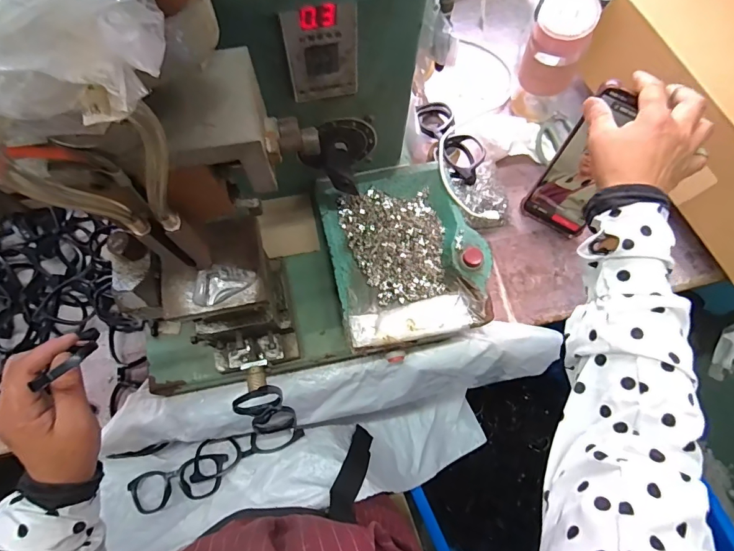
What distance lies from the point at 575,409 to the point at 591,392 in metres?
0.02

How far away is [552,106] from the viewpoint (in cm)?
58.2

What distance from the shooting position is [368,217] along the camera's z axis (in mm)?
458

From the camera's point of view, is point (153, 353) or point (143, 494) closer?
point (153, 353)

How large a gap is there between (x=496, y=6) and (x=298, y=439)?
688mm

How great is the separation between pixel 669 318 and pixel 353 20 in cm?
31.3

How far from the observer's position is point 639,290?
328mm

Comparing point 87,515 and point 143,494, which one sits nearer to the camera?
point 87,515

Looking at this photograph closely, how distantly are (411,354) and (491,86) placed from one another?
39.4 centimetres

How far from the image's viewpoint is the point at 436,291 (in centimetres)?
44.0

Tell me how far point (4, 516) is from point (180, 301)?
0.22m

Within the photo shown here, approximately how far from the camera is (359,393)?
0.49 metres

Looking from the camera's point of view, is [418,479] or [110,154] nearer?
[110,154]

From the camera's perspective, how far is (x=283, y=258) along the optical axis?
0.46 metres

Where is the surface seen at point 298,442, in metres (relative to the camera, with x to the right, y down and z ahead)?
(-0.087, 0.210, 0.515)

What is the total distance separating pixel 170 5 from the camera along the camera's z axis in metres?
0.13

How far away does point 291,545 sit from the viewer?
0.962 ft

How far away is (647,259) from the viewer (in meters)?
0.34

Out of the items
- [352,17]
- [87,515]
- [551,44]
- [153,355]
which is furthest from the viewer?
[551,44]

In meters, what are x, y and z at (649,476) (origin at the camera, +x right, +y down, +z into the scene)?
(0.178, 0.127, 0.264)

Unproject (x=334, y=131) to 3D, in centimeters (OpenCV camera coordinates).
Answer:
(-3.1, -13.3, 39.4)

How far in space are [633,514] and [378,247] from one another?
0.30m

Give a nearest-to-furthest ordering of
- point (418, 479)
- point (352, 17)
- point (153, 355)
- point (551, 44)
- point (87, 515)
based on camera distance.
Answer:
1. point (352, 17)
2. point (87, 515)
3. point (153, 355)
4. point (551, 44)
5. point (418, 479)
